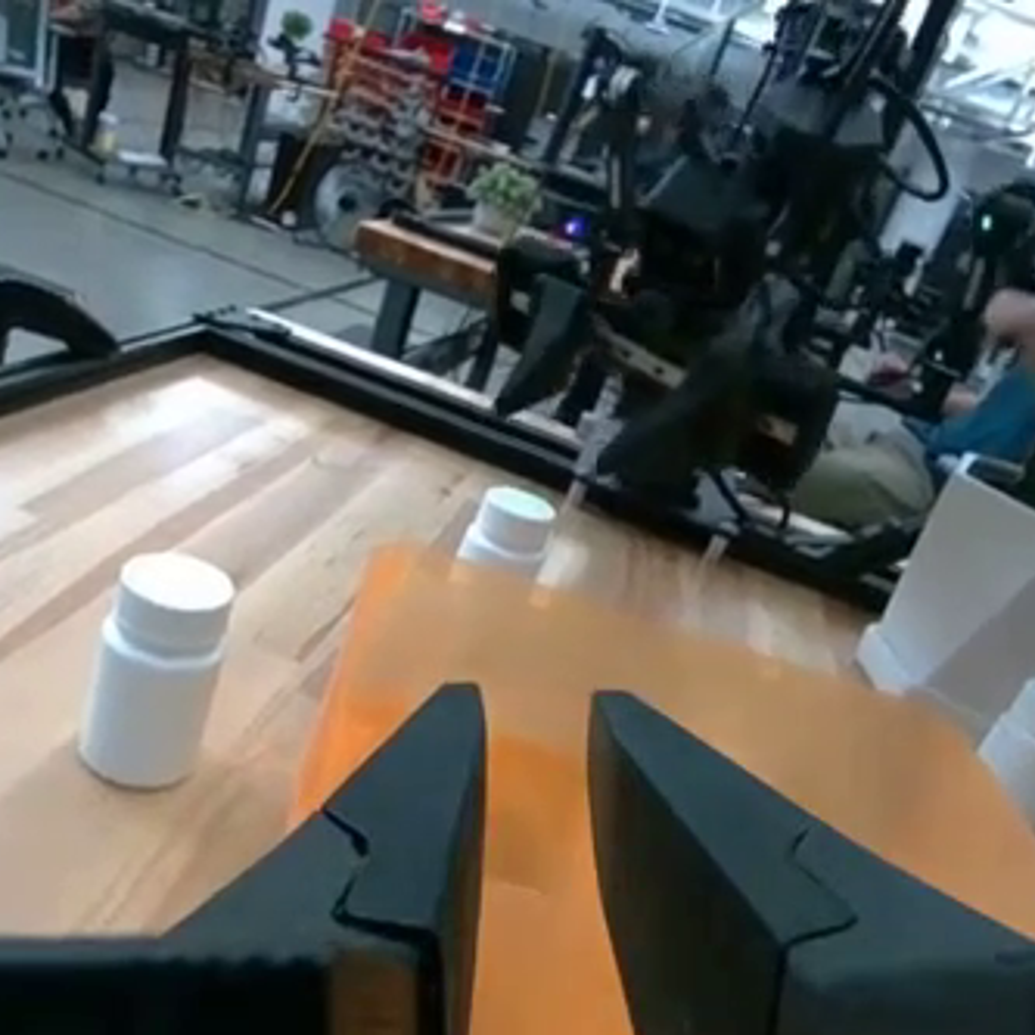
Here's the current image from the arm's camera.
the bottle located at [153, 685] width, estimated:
37 millimetres.
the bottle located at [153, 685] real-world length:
79 millimetres.
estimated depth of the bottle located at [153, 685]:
314 millimetres.
